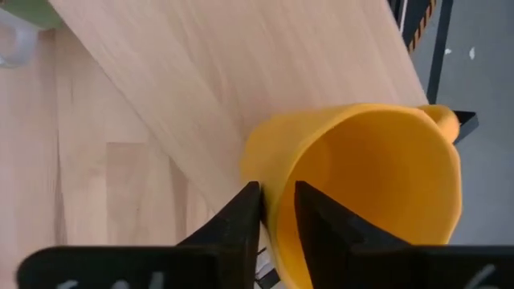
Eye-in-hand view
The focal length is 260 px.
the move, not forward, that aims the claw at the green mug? left: 7.6 inches / up: 3.2 inches
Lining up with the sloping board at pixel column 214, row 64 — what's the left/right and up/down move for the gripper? left: 1.5 inches / up: 1.8 inches
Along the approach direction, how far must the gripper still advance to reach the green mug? 5.3 inches
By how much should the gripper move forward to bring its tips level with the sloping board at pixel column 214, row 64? 3.5 inches
